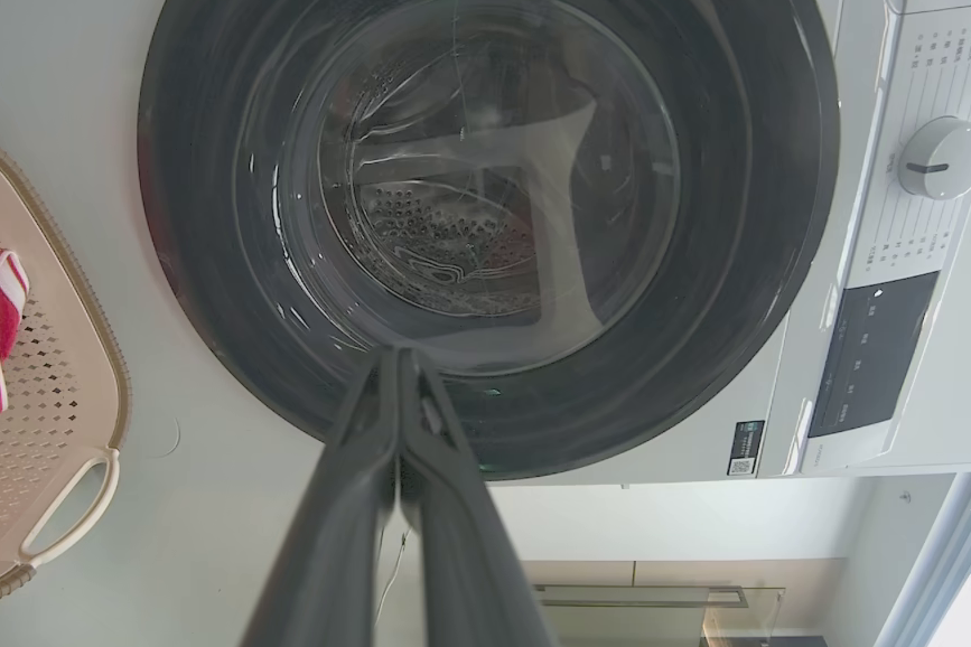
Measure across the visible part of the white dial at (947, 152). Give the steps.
Actual size: about 5.2 cm
Edge pixels: (934, 198), (957, 119)
Apparent size = sqrt((957 - 934)^2 + (198 - 119)^2) = 82 px
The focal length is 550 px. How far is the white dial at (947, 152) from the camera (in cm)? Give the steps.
Depth = focal length * actual size / apparent size = 550 * 5.2 / 82 = 34.9 cm
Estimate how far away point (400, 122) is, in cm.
41.2
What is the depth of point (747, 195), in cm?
34.5
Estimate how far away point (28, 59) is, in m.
0.363
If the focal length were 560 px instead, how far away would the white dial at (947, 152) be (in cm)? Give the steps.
Depth = focal length * actual size / apparent size = 560 * 5.2 / 82 = 35.5 cm
